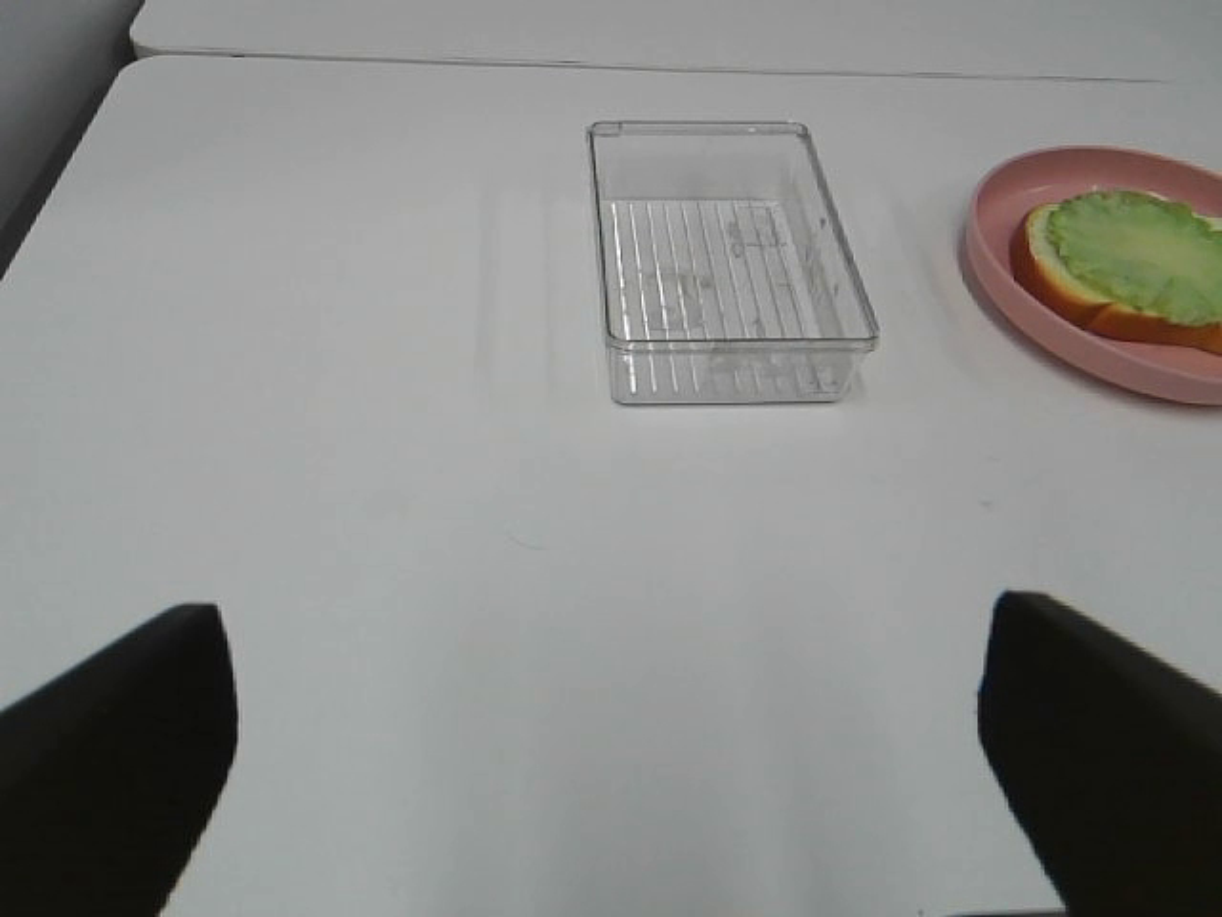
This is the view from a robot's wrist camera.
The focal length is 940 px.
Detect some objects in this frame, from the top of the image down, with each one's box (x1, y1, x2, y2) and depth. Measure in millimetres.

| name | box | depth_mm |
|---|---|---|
| pink plate | [966, 147, 1222, 405] | 580 |
| bread slice with lettuce | [1012, 189, 1222, 355] | 515 |

